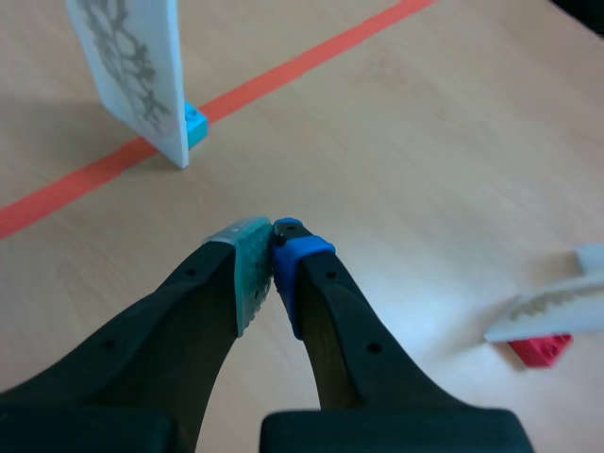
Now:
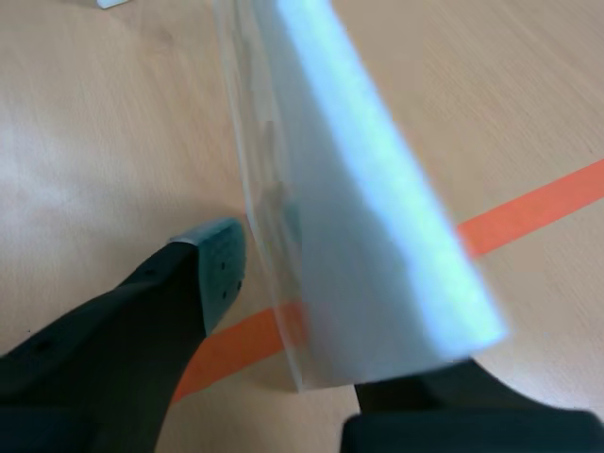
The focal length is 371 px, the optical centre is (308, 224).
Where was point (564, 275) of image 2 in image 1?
[305, 101]
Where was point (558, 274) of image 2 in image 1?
[301, 101]
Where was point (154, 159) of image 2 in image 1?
[30, 75]
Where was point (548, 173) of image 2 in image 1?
[295, 51]
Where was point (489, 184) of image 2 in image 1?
[260, 61]
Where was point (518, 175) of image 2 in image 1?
[277, 54]
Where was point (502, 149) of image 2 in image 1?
[267, 41]
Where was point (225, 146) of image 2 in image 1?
[81, 60]
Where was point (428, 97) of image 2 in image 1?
[218, 16]
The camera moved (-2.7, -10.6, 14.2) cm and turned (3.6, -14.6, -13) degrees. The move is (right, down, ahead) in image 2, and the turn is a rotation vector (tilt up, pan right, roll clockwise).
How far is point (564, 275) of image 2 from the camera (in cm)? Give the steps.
Same point in image 1: (305, 101)
Lens distortion: small
Corrected for the turn = (305, 101) rotated by (-3.6, 14.6, 13) degrees = (426, 135)
Parallax in y = 135 - 275 = -140 px
Pixels from centre = 135 - 224 = -89 px
Depth = (focal length · move down - pixels from centre · move ahead) / parallax = (371 · (-10.6) - (-89) · 14.2) / (-140) = (-3932.6 - (-1263.8)) / (-140) = -2668.8 / (-140) = 19.1 cm
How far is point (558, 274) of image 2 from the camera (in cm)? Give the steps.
Same point in image 1: (301, 101)
Lens distortion: small
Corrected for the turn = (301, 101) rotated by (-3.6, 14.6, 13) degrees = (422, 135)
Parallax in y = 135 - 274 = -139 px
Pixels from centre = 135 - 224 = -89 px
Depth = (focal length · move down - pixels from centre · move ahead) / parallax = (371 · (-10.6) - (-89) · 14.2) / (-139) = (-3932.6 - (-1263.8)) / (-139) = -2668.8 / (-139) = 19.2 cm
